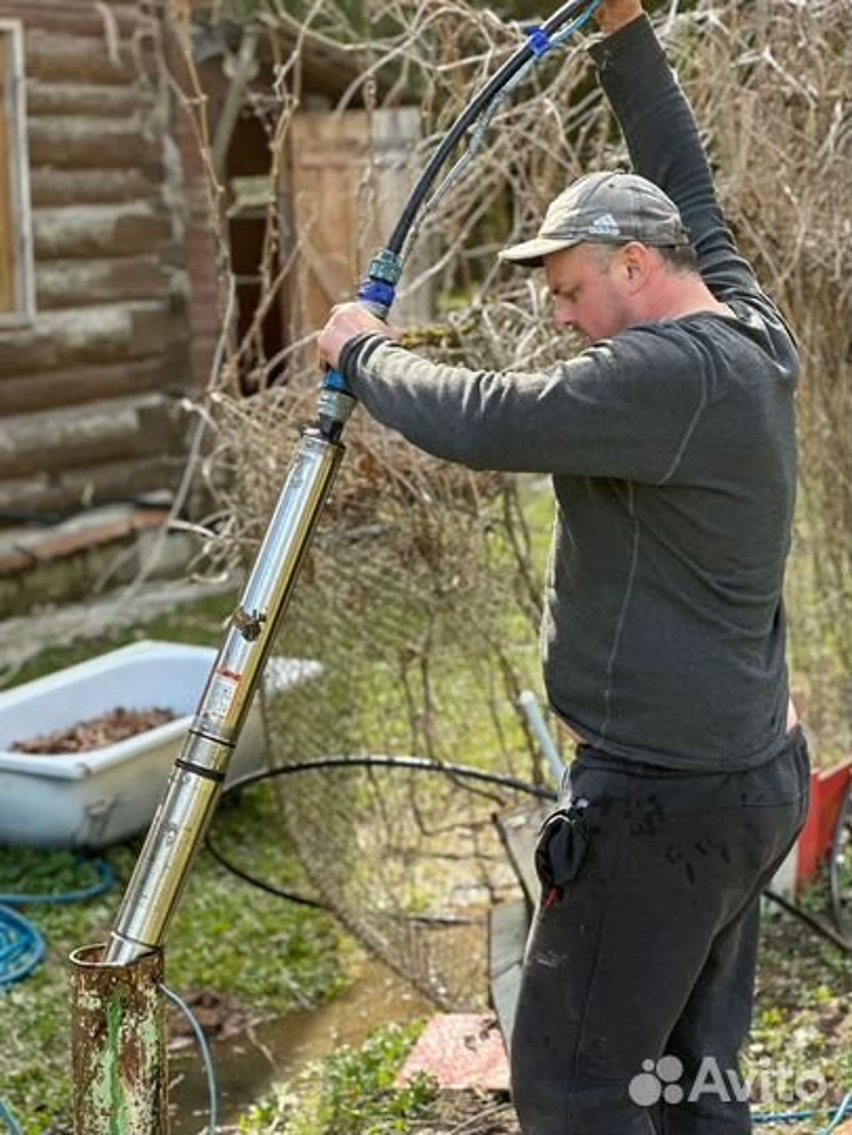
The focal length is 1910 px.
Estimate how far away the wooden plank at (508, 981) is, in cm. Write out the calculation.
Opposite edges: (508, 901), (508, 1048)
Physical span: about 38.3 cm
Apparent span = 1048 - 901 = 147 px
Depth = focal length * physical span / apparent span = 1910 * 38.3 / 147 = 497.6 cm
